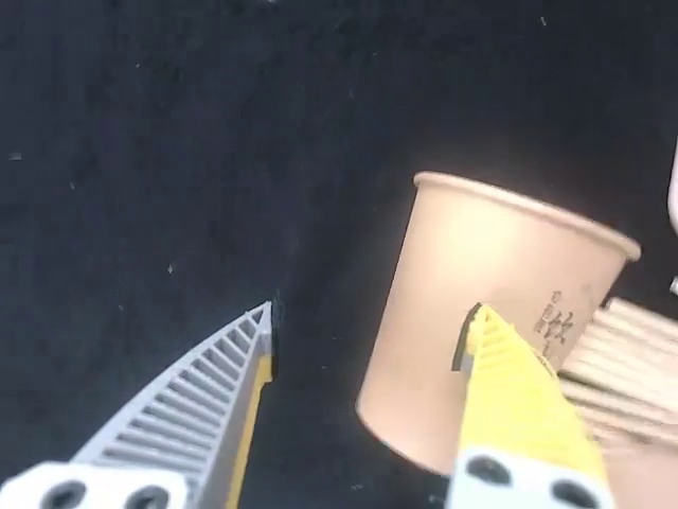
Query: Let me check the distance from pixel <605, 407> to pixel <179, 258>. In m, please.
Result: 0.190 metres
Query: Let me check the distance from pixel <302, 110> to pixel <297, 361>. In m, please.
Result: 0.107 metres
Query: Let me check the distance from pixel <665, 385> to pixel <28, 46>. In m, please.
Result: 0.311 metres
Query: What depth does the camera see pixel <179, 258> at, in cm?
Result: 20.8 centimetres
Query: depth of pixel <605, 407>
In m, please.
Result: 0.201 metres
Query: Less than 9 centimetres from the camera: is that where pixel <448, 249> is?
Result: No
